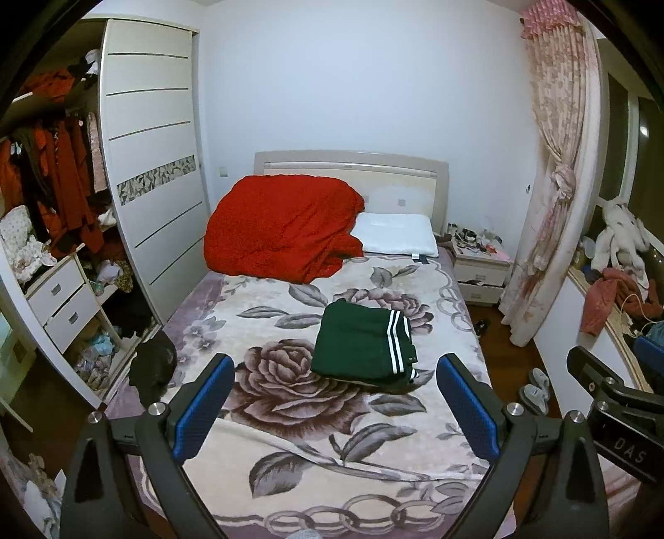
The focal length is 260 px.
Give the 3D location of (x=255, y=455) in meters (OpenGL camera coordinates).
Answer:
(-0.182, -0.419, -0.489)

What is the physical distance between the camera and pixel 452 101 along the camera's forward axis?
3.778ft

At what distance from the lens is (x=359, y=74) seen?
1.15 metres

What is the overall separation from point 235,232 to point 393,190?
1028mm

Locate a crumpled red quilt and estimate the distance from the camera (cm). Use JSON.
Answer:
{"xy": [282, 232], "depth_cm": 120.8}

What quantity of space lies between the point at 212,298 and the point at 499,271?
1.76m

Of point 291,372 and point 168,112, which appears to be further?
point 168,112

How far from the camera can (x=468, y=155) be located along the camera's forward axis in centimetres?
134.0

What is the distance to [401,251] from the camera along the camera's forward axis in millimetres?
1339

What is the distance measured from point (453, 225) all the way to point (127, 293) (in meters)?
2.21

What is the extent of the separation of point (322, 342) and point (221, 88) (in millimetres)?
1717

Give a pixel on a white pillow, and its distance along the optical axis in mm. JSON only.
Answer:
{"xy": [399, 239], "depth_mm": 1391}

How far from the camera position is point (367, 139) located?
1408 millimetres

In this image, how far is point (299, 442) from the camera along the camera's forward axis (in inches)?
20.88

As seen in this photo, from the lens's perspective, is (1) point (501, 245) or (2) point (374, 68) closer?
(2) point (374, 68)

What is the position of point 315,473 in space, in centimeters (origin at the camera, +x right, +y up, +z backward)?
(-3.4, -43.7, -45.7)

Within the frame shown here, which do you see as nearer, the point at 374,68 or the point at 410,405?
the point at 410,405

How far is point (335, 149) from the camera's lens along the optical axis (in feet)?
4.81

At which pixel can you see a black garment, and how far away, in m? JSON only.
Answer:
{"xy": [152, 367], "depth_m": 0.627}

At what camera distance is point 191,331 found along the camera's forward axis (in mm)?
861
